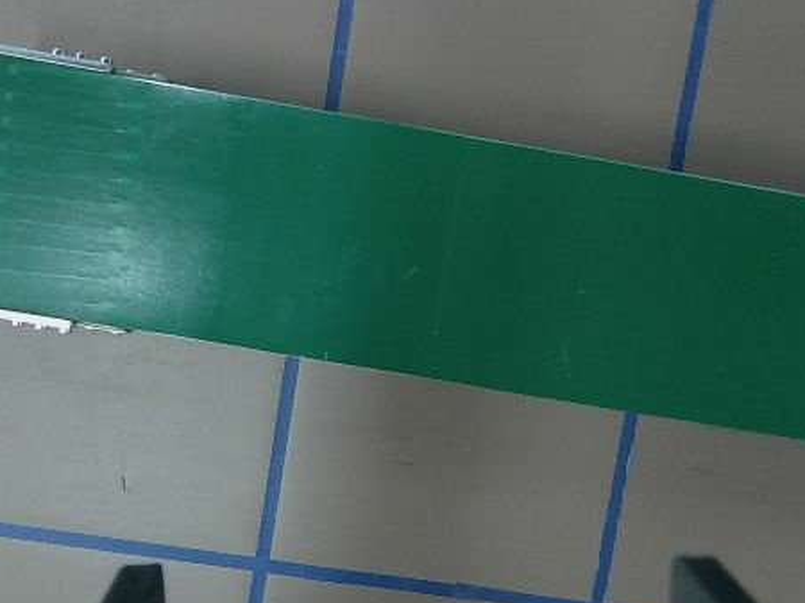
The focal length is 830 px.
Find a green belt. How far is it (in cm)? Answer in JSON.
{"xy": [129, 203], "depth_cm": 50.0}
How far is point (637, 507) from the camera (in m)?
0.590
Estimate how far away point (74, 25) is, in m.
0.562
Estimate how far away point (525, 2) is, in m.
0.568
